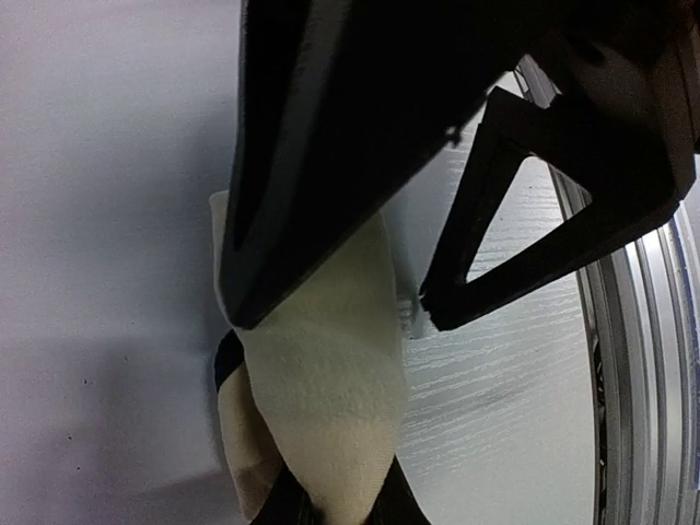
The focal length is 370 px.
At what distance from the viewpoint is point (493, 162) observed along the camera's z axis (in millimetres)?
107

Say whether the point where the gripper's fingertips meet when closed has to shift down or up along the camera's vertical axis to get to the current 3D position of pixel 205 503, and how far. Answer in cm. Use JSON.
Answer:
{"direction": "down", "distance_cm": 2.3}

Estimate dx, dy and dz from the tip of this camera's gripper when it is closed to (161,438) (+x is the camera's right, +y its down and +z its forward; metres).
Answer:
(-0.053, 0.002, 0.000)

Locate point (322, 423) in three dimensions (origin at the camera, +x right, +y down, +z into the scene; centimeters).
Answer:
(-0.3, 3.2, 6.6)

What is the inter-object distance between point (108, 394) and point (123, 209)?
59mm

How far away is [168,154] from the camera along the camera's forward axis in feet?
0.374

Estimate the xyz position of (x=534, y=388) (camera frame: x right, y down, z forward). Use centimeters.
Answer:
(7.6, 5.2, 12.5)

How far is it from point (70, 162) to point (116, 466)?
0.102m

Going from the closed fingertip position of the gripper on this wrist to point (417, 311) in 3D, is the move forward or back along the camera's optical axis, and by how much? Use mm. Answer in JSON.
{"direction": "forward", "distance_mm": 28}

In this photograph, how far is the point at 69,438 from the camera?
8.6 centimetres

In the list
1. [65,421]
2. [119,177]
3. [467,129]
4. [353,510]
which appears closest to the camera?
[353,510]

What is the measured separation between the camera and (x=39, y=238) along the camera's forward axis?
3.81 inches

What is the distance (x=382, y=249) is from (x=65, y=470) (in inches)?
4.79

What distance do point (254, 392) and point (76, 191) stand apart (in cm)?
9.2

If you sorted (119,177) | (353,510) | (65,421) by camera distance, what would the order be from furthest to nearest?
(119,177) → (65,421) → (353,510)

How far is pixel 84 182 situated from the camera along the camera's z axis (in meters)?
0.105

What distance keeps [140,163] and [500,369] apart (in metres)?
0.146

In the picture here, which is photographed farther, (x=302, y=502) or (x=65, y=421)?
(x=65, y=421)

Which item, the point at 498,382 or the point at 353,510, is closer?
the point at 353,510

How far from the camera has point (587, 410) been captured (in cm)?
12.9

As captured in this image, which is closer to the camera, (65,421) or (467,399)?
(65,421)

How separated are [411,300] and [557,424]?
8.5cm

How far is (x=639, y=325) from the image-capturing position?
0.134 metres

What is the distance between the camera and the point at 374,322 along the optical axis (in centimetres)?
8.5

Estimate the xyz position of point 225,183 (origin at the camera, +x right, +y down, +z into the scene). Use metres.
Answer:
(-0.037, -0.024, 0.116)

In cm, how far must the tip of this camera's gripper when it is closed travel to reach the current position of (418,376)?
3.7

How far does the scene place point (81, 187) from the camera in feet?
0.342
